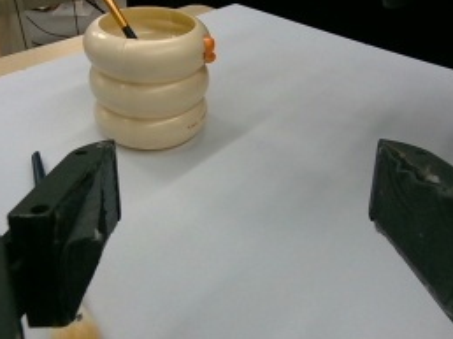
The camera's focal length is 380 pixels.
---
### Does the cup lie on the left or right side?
Left

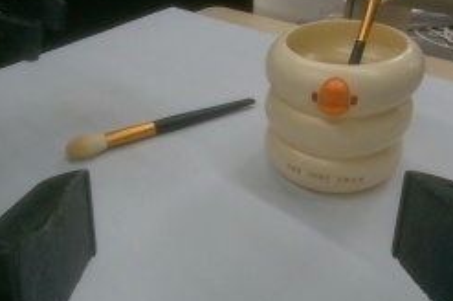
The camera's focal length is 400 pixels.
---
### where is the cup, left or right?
Right

